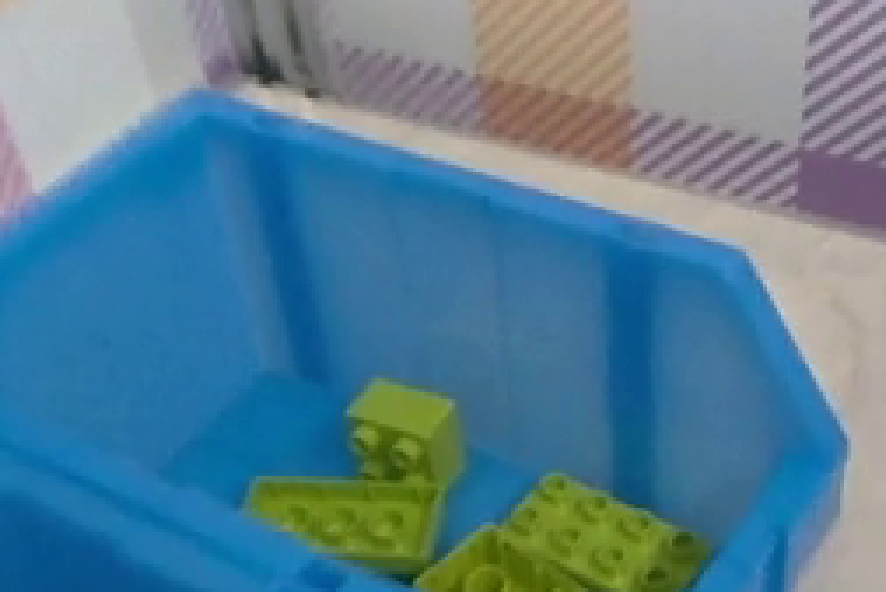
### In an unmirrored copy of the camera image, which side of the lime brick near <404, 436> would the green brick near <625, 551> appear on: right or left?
Right.

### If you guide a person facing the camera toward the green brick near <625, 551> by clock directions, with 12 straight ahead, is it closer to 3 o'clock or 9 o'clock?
9 o'clock.

